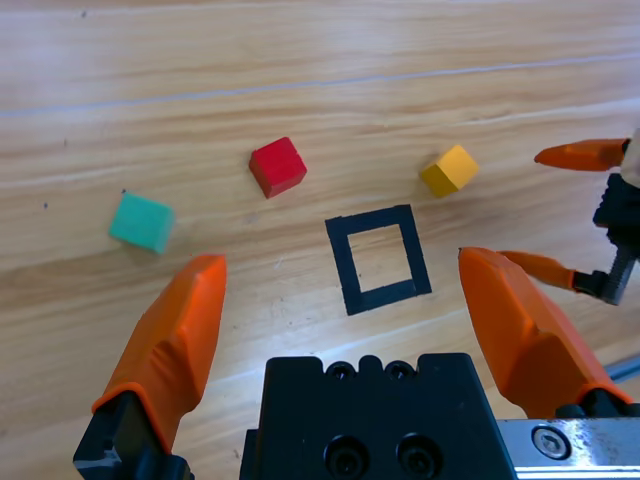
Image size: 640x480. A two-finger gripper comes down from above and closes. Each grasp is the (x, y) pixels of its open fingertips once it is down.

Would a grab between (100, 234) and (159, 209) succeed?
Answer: No

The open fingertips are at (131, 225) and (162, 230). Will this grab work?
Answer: No

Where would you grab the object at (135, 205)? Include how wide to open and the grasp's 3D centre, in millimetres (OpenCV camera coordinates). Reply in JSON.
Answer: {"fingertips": [[111, 217], [180, 238]], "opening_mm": 63, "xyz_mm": [-160, -14, 363]}

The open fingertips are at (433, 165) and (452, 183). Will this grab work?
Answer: No

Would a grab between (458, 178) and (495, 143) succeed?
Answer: No

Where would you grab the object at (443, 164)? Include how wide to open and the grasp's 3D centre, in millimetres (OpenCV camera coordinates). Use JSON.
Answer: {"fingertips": [[417, 148], [468, 200]], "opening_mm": 85, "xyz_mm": [142, -79, 450]}

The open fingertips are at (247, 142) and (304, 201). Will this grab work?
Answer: Yes

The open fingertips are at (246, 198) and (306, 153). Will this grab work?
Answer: Yes

